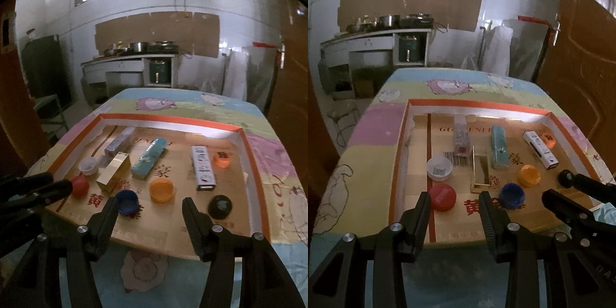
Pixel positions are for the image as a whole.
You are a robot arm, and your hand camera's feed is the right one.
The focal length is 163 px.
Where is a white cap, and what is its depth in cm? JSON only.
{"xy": [439, 168], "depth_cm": 19.1}
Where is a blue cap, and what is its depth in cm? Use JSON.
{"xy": [511, 196], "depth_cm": 17.7}
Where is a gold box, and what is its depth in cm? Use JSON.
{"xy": [481, 171], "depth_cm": 19.2}
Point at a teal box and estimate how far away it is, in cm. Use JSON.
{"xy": [499, 147], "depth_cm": 22.8}
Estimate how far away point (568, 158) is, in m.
0.255
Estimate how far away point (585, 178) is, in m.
0.139
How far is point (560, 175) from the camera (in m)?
0.216
